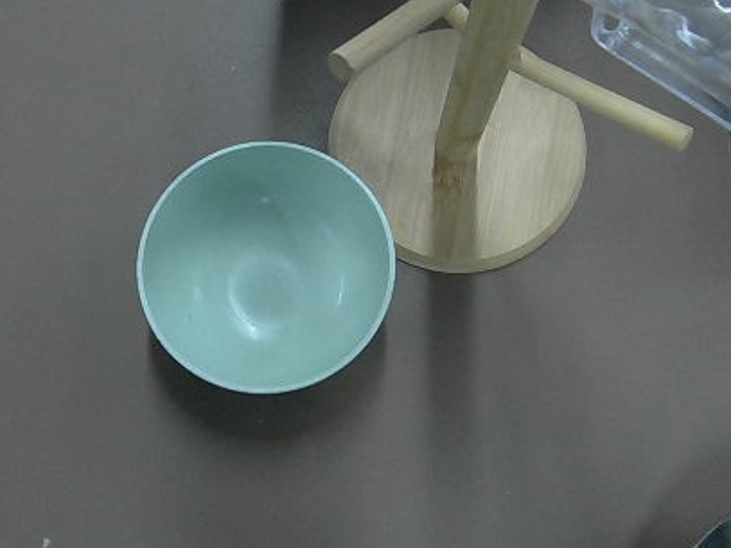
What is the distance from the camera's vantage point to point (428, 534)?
17.90 inches

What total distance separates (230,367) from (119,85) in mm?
200

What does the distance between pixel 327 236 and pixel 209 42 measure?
0.510ft

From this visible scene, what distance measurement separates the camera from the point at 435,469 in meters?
0.462

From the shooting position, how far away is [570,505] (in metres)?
0.460

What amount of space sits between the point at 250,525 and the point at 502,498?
0.137m

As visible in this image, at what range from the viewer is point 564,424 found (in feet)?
1.539

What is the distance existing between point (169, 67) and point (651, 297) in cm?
31.9

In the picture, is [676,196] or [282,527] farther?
[676,196]

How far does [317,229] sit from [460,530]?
0.594 feet

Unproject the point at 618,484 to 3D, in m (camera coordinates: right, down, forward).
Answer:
(0.135, 0.113, 0.463)

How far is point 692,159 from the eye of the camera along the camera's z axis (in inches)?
19.86

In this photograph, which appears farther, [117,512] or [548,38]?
[548,38]

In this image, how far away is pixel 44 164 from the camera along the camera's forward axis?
0.495 metres

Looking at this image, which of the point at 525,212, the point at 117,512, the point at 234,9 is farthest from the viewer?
the point at 234,9

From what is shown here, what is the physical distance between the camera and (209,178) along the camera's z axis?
1.456 feet

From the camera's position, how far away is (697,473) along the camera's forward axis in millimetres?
466

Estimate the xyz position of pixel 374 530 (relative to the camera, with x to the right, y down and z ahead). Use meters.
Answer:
(0.004, 0.138, 0.454)

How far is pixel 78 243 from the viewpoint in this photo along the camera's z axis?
48.5cm

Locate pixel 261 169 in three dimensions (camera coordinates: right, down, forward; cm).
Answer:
(-5.7, -5.7, 45.1)

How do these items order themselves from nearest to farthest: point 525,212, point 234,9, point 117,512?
point 117,512
point 525,212
point 234,9

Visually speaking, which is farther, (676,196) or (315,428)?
(676,196)

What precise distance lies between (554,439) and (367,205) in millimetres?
165
